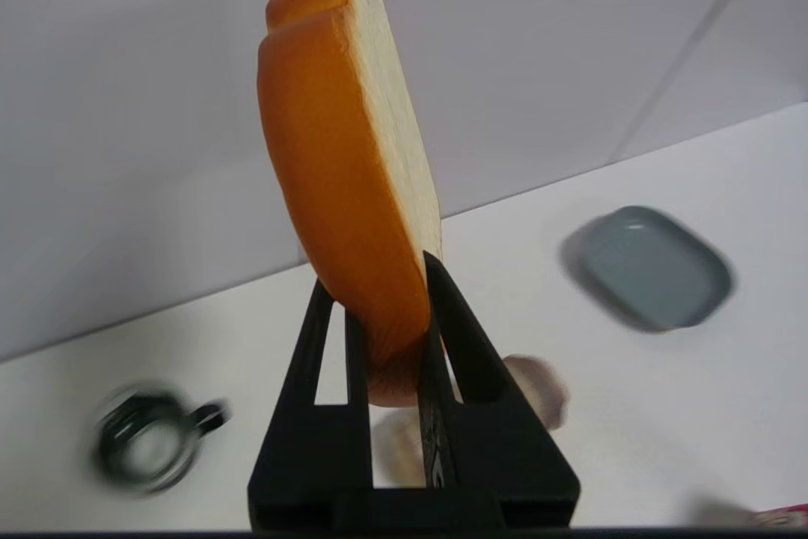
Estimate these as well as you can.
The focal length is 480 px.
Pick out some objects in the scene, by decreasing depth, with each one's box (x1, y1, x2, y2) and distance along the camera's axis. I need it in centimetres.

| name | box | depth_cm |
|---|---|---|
| gray plastic tray | [581, 206, 732, 330] | 49.1 |
| dark glass mug | [92, 384, 228, 493] | 35.4 |

